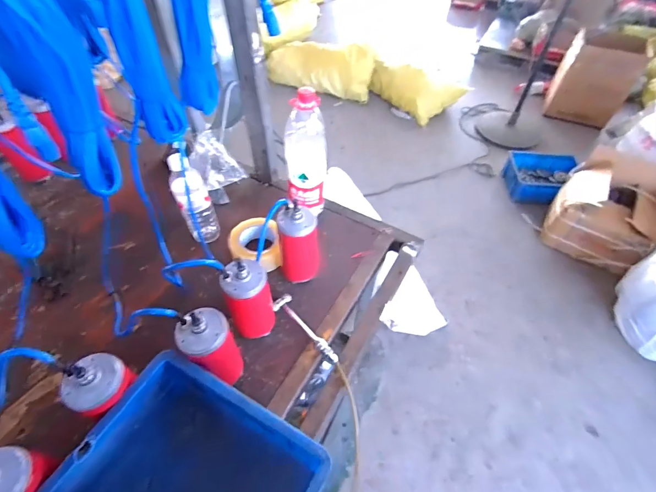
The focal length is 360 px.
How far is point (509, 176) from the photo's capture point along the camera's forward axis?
6.670 ft

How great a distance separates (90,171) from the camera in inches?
18.63

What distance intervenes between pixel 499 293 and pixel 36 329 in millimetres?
1643

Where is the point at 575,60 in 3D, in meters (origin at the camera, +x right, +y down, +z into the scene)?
(1.529, -1.145, 2.243)

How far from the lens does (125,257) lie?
2.703ft

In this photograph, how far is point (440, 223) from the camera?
6.869 ft

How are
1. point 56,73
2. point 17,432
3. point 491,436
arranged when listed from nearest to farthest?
1. point 56,73
2. point 17,432
3. point 491,436

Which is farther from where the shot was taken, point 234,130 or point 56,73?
point 234,130

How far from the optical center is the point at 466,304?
1668 millimetres

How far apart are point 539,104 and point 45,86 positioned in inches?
109.40

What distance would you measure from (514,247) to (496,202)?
13.15 inches

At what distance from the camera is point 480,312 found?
1613mm

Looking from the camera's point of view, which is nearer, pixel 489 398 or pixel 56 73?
pixel 56 73

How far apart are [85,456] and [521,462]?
140.3cm

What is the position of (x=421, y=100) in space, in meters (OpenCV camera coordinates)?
(0.584, -0.911, 2.277)

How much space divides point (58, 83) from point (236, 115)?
1.691 ft

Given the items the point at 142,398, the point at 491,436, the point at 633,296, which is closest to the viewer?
the point at 142,398

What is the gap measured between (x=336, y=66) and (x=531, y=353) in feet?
6.630

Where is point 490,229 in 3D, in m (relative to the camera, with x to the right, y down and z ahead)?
(0.880, -0.091, 1.969)

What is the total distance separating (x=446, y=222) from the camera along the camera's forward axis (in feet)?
6.867

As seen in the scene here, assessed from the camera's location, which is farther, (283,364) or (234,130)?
(234,130)

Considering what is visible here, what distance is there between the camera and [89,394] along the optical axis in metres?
0.482

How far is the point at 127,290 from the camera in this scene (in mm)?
807
